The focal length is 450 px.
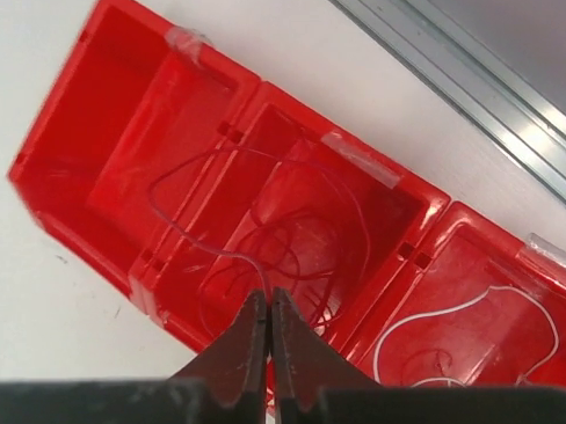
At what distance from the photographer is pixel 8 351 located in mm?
385

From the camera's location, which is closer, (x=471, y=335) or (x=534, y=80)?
(x=471, y=335)

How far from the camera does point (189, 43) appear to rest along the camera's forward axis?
0.864 ft

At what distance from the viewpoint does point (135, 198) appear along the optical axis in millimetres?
357

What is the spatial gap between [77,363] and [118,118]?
20.4 cm

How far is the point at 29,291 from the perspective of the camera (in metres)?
0.381

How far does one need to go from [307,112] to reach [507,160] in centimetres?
13.9

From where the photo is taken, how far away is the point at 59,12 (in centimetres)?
38.0

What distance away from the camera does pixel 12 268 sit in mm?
386

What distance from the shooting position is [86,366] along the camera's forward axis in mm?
364

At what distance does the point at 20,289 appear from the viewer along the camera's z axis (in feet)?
1.257

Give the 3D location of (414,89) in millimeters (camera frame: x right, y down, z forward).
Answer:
(87, -81, 308)

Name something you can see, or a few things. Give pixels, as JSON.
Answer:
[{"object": "white strand", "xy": [457, 308]}]

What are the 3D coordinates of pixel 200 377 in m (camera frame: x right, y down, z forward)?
(-0.014, 0.029, 0.077)

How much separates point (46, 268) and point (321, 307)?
0.777 feet

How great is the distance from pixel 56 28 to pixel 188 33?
7.26 inches

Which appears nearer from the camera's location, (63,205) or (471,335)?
(471,335)

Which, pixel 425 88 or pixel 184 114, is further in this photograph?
pixel 184 114
